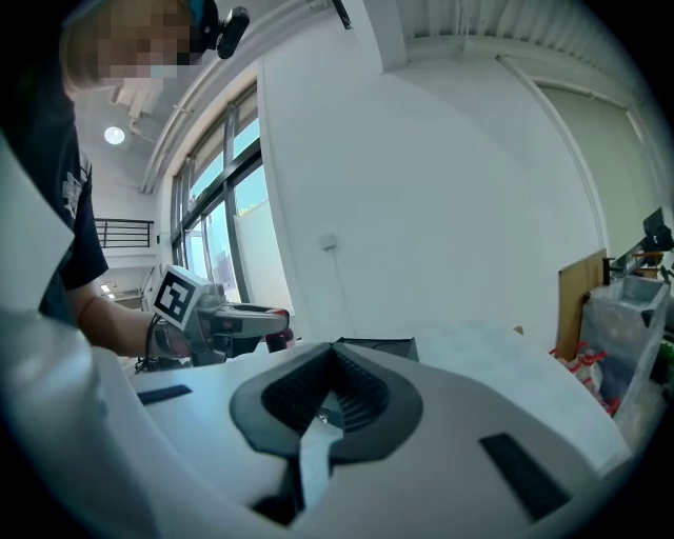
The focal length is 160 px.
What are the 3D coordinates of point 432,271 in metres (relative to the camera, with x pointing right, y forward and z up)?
(0.494, 0.741, -0.025)

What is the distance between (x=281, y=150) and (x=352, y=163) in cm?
63.1

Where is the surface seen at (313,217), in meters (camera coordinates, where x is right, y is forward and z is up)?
(-0.143, 0.977, 0.310)

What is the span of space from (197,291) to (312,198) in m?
0.94

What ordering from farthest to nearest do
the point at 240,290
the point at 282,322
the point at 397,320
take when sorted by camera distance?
the point at 240,290, the point at 397,320, the point at 282,322

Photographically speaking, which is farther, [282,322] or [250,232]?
[250,232]

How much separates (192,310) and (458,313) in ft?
3.29

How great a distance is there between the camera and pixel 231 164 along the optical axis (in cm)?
160.2

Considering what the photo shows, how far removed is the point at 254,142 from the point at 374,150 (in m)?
1.51

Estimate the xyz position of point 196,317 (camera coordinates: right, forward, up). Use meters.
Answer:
(-0.181, 0.162, -0.067)

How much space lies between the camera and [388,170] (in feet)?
2.57

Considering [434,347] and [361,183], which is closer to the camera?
[434,347]

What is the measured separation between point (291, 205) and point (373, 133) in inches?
27.99

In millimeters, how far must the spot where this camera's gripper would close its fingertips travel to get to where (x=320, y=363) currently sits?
17

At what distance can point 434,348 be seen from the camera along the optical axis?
1.312ft

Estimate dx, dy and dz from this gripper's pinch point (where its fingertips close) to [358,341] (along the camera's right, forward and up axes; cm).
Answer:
(7.8, 36.3, -18.5)

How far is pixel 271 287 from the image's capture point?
1538 mm

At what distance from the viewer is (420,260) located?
2.495 ft

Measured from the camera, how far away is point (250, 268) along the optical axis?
1.65 m

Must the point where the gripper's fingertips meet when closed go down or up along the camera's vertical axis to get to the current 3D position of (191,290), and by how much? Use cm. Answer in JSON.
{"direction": "up", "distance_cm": 2.3}

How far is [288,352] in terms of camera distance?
95 millimetres

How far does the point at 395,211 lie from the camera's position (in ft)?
2.59

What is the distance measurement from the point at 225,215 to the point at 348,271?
177.3 centimetres

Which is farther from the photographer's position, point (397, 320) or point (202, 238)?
point (202, 238)

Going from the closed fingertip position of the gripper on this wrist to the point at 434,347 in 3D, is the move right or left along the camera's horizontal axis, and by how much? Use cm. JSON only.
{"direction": "right", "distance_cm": 30.7}

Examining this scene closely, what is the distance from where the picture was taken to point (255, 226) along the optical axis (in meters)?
1.57

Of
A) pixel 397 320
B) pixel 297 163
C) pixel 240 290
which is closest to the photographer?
pixel 397 320
